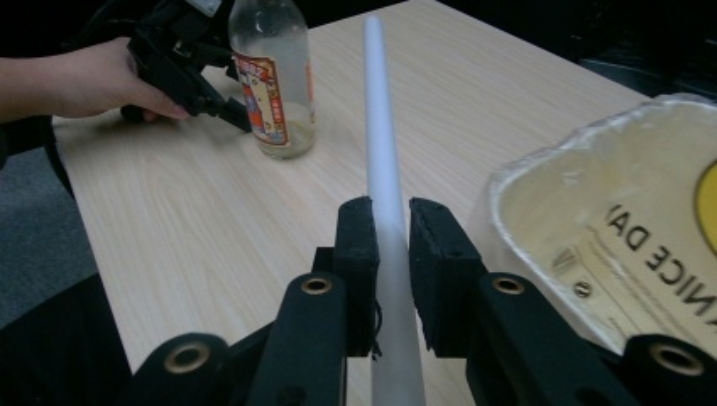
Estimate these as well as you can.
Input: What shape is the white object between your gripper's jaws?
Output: It is a long, straight, thin rod with a rounded end.
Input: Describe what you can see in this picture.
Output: Your black gripper's jaws are on either side of a long white rod over a light wooden table, with a labelled glass bottle, a hand by a black mechanical gripper, and a plastic-lined bin nearby.
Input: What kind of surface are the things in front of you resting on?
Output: They are on a table with a light wood-grain top.
Input: How much more distant from the viewpoint is pixel (87,124) than pixel (663,225)?
Output: 0.189 m
Input: camera to the bottle @ (273,76) distance pls
Output: 0.299 m
Input: Is the camera closer to pixel (648,159) than to pixel (173,48)?
Output: yes
